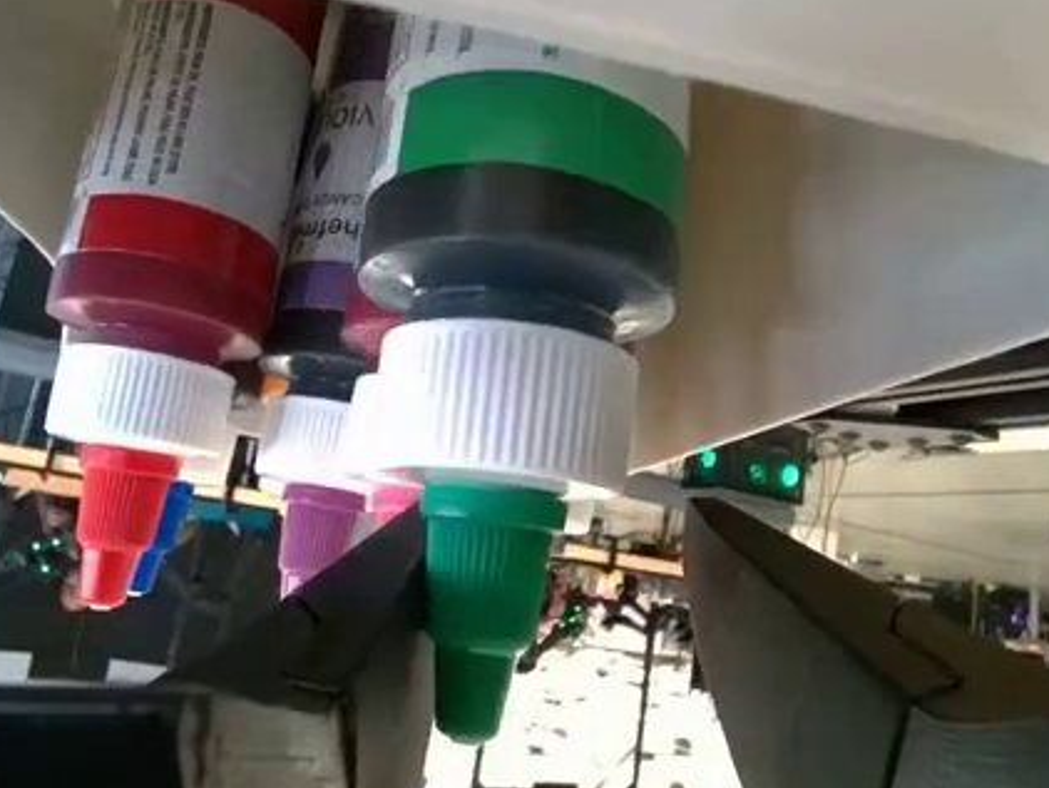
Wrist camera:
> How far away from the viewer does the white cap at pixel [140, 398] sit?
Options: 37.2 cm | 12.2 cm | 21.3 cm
12.2 cm
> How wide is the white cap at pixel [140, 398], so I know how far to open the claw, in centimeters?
1.5 cm
